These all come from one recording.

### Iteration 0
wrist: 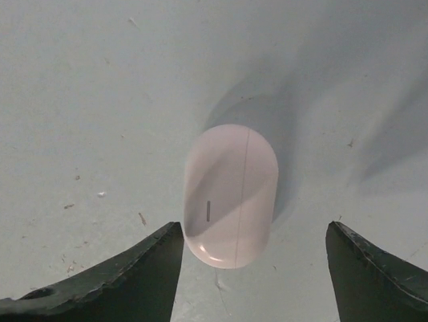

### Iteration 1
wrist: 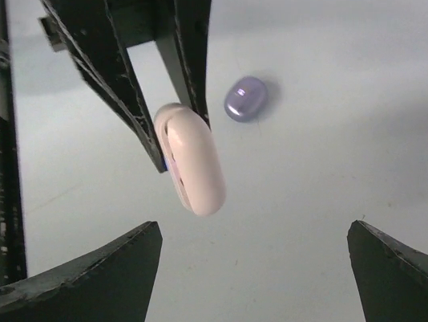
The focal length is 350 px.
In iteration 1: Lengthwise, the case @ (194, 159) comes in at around 6.4 cm.
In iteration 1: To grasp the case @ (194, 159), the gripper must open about 2.8 cm.
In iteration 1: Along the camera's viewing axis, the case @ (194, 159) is 18.0 cm out.
